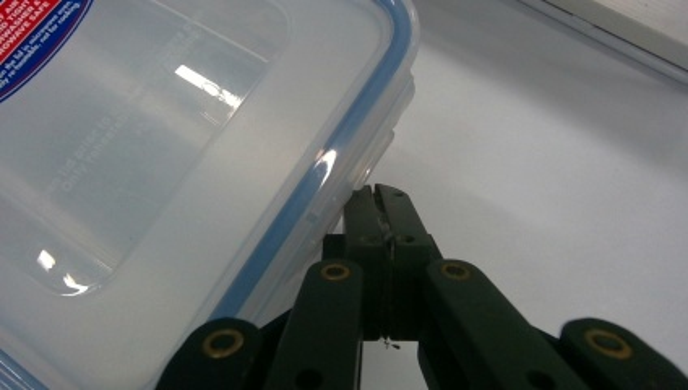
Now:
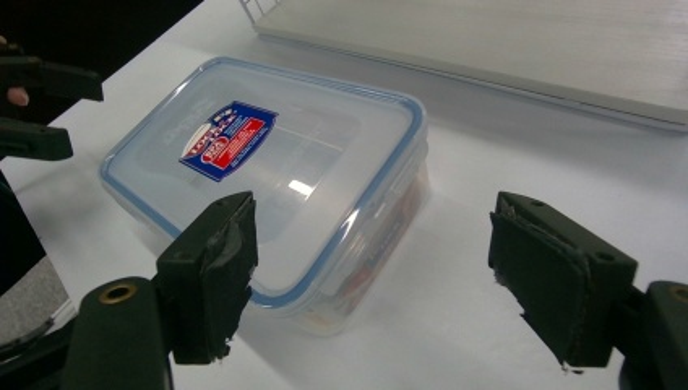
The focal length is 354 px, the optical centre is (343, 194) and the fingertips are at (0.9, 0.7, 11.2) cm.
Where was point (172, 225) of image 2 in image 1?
out of view
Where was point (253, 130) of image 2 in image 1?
[45, 4]
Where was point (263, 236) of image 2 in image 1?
[91, 265]
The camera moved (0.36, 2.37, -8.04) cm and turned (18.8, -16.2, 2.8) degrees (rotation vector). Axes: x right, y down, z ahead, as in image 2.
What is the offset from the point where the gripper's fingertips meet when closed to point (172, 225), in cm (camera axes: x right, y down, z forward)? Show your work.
Same point in image 1: out of view, so can't triangulate
Depth by eye ~ 17.9 cm
Right of the camera = (x - centre x) * depth / focal length = (172 - 343) * 17.9 / 354 = -8.6 cm
Down from the camera = (y - centre y) * depth / focal length = (225 - 194) * 17.9 / 354 = 1.6 cm
From the fingertips = (right, down, depth) - fingertips = (-8.6, 1.6, 17.9) - (0.9, 0.7, 11.2) = (-9.5, 0.9, 6.7) cm
Between the fingers? no
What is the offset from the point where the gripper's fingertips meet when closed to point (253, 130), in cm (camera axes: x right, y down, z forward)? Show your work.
Same point in image 1: (45, 4)
Lens distortion: small
Without the rotation = (45, 4) rotated by (-18.8, 16.2, -2.8) degrees = (200, 162)
Disparity in x = 200 - 253 = -53 px
Pixels from centre = 200 - 343 = -143 px
Depth = (focal length * move right - pixels from centre * move ahead) / disparity = (354 * 0.36 - (-143) * (-8.04)) / (-53) = (127.44 - 1149.72) / (-53) = -1022.28 / (-53) = 19.3 cm
Right of the camera = (x - centre x) * depth / focal length = (253 - 343) * 19.3 / 354 = -4.9 cm
Down from the camera = (y - centre y) * depth / focal length = (130 - 194) * 19.3 / 354 = -3.5 cm
From the fingertips = (right, down, depth) - fingertips = (-4.9, -3.5, 19.3) - (0.9, 0.7, 11.2) = (-5.8, -4.2, 8.1) cm
Between the fingers? no
